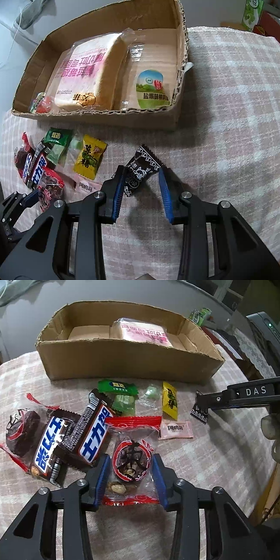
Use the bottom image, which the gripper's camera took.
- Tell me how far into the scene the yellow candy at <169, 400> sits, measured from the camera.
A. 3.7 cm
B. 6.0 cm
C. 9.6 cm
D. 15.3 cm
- D
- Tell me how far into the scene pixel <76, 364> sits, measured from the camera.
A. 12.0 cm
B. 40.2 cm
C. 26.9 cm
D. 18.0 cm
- A
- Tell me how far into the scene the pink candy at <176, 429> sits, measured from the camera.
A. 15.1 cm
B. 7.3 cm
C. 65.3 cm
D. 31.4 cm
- A
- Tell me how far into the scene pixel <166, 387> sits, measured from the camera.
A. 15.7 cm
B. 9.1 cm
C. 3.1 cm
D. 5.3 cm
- A
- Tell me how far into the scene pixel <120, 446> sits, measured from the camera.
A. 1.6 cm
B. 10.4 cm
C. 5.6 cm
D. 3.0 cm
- B
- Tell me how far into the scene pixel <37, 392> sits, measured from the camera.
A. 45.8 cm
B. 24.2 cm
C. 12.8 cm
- C
